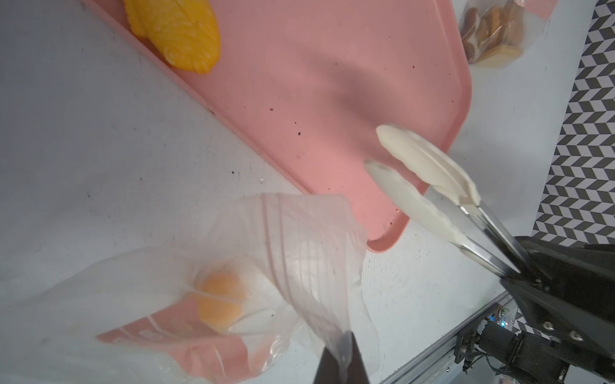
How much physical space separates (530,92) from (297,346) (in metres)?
0.54

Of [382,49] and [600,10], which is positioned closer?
[382,49]

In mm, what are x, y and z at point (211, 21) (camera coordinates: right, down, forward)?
(-49, -82, 128)

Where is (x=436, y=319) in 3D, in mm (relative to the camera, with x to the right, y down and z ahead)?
(223, 207, 373)

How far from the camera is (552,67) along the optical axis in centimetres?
42.5

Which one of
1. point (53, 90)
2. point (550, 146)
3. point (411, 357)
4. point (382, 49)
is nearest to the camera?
point (53, 90)

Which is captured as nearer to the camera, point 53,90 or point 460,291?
point 53,90

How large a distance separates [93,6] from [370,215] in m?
0.23

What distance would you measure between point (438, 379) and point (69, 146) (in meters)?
0.60

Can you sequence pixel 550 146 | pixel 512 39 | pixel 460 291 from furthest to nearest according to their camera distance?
pixel 550 146
pixel 460 291
pixel 512 39

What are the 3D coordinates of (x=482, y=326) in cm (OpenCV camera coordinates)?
(38.8, 28.0, 47.0)

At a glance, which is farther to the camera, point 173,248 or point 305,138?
point 305,138

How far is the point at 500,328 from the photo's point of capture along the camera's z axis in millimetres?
436

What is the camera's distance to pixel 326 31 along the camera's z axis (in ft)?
0.57

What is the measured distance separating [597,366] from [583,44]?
2.325ft

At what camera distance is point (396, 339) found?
31.6 cm

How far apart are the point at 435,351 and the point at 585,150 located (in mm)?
599

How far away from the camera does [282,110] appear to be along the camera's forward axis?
0.17 meters

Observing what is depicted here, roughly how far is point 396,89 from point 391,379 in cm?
37.6

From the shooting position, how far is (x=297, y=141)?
6.98 inches

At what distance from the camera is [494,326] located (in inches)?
17.13

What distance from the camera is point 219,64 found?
14.4 cm

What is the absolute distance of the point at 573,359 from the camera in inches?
6.62
